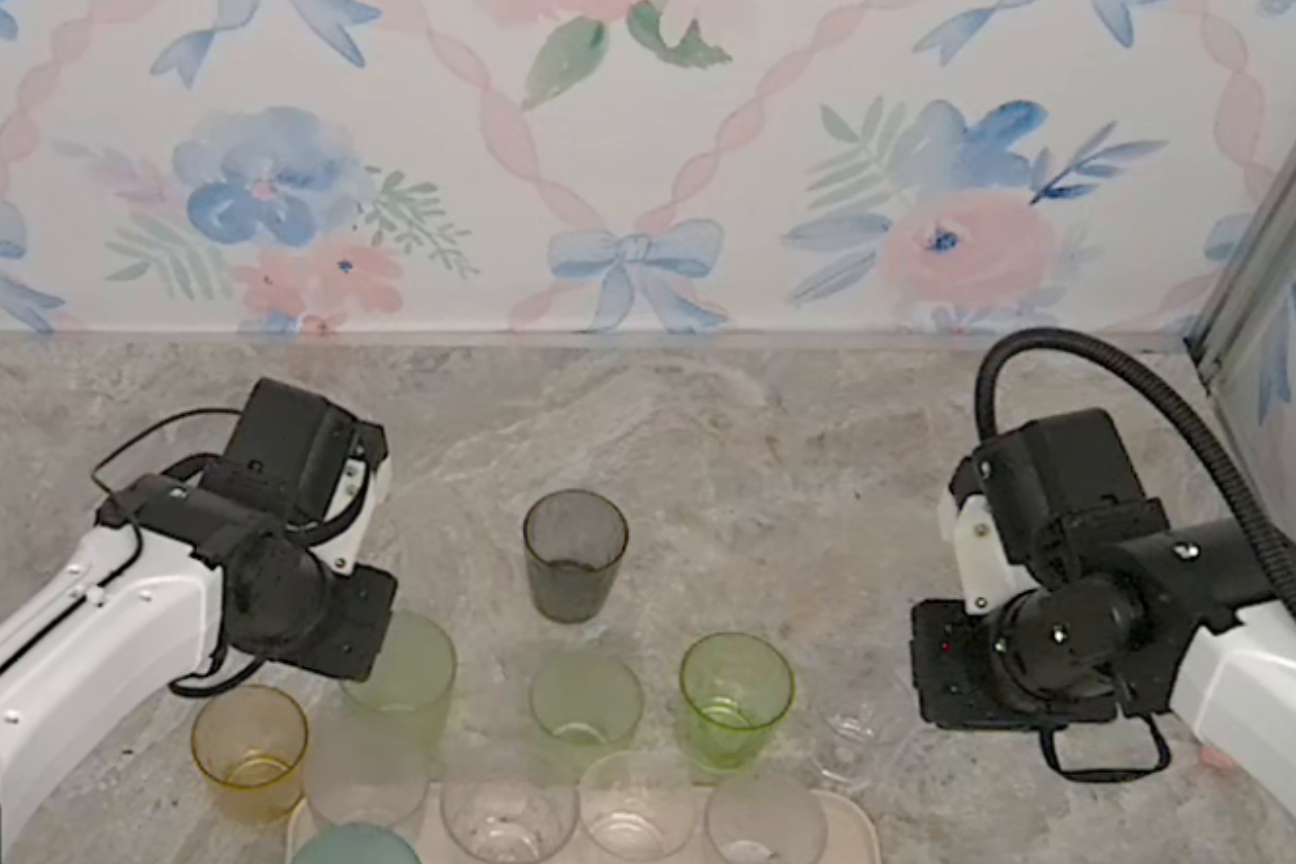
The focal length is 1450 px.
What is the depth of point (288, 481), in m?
0.726
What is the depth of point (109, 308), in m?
1.260
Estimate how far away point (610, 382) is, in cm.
122.6
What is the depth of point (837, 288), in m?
1.258
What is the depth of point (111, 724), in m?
0.587
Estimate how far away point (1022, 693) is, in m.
0.728
